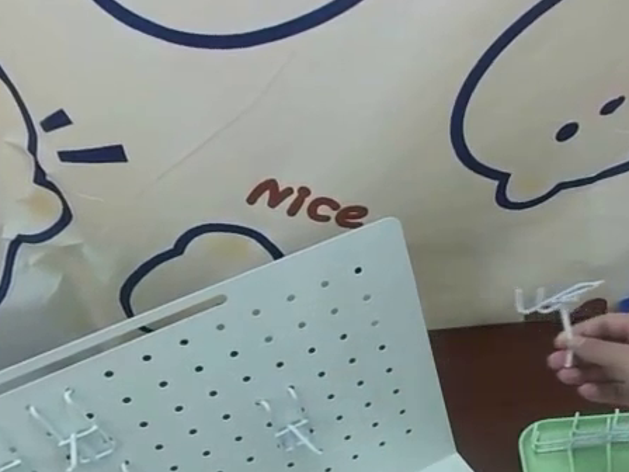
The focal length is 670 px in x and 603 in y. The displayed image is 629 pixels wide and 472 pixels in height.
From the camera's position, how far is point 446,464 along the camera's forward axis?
56.3cm

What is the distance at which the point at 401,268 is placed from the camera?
1.573 feet

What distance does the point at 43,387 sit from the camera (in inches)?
16.11

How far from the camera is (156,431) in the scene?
453 mm

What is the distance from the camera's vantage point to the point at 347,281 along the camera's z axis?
46.8 centimetres

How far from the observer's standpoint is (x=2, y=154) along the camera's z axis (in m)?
0.621

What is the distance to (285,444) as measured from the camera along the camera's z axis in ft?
1.628

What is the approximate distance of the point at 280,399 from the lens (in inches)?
18.89

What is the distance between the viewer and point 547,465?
53.7 centimetres
